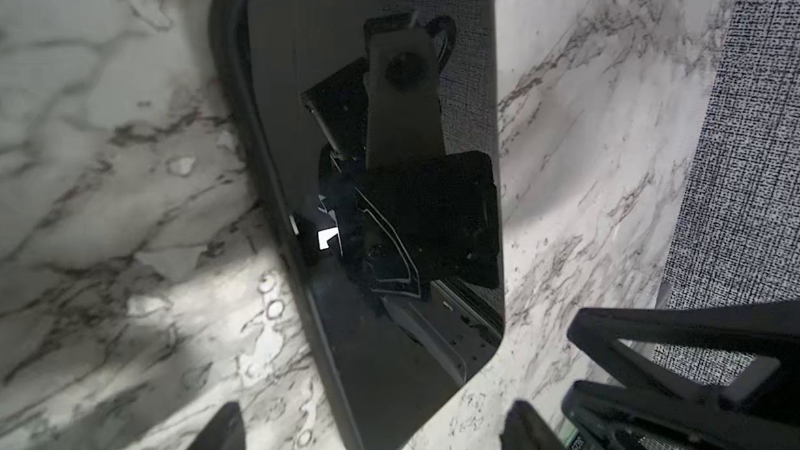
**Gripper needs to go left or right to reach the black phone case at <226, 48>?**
Left

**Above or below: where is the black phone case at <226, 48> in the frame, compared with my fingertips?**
Above

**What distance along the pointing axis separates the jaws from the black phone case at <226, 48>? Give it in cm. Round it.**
Approx. 2 centimeters

